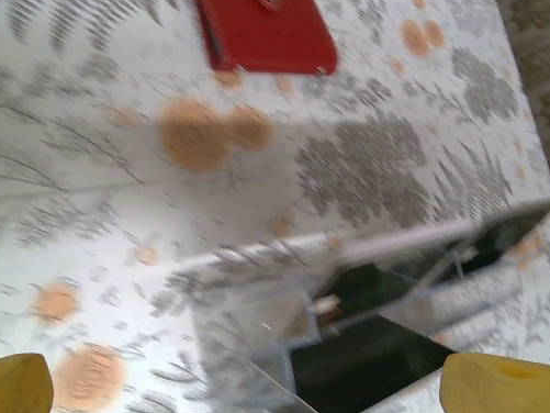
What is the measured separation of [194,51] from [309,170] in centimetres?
11.0

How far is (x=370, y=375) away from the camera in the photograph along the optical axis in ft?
0.606

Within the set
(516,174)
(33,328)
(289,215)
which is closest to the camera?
(33,328)

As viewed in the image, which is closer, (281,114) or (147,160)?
(147,160)

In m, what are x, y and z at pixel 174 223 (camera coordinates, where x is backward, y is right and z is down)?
(-0.234, -0.056, 0.009)

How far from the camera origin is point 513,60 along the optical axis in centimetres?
55.6

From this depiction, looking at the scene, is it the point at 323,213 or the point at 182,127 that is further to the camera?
the point at 323,213

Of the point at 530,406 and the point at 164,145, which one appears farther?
the point at 164,145

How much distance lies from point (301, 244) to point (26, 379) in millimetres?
213

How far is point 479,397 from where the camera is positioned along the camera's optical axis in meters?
0.085

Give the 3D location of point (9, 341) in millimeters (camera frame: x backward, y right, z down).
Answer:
(-177, -115, 58)

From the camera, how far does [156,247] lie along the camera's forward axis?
22.5 centimetres

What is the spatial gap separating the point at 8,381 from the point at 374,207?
290 mm

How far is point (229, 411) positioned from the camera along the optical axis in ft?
0.746

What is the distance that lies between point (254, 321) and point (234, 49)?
0.544 feet

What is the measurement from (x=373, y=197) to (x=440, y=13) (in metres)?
0.266

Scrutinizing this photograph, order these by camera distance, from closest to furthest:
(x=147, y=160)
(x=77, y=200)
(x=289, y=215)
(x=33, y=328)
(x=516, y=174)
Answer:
(x=33, y=328)
(x=77, y=200)
(x=147, y=160)
(x=289, y=215)
(x=516, y=174)

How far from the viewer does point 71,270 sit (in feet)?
0.650

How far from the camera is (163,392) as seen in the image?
0.209m

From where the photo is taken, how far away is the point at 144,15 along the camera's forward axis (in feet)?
0.835

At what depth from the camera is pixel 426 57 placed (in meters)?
0.434

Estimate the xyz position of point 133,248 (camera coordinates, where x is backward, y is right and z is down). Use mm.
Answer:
(-218, -73, 22)

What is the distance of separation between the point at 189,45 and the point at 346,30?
15.9 centimetres
